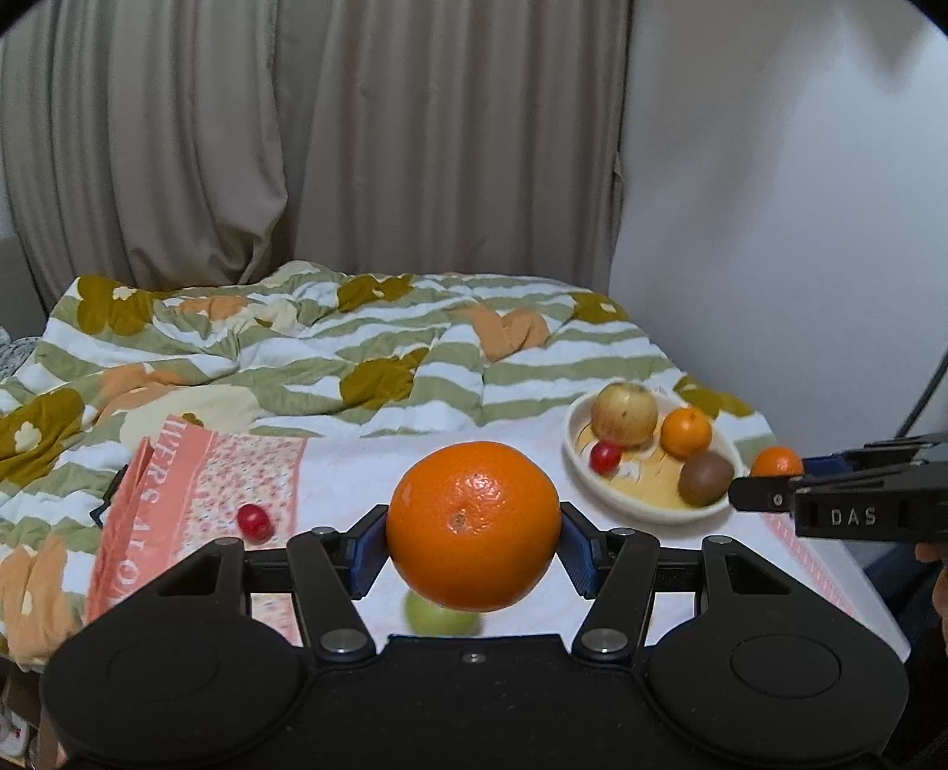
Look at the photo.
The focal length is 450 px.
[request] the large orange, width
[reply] Around 5.3 centimeters across.
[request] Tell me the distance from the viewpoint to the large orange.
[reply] Around 12.0 centimeters.
